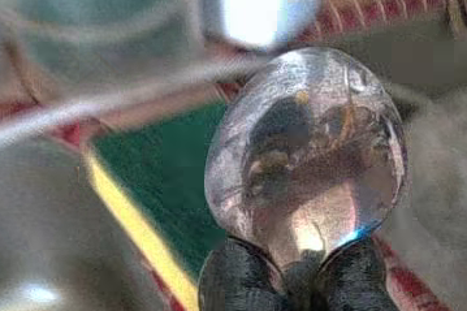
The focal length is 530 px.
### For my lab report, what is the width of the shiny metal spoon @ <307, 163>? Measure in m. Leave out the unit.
0.04

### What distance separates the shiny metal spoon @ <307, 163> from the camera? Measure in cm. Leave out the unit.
10

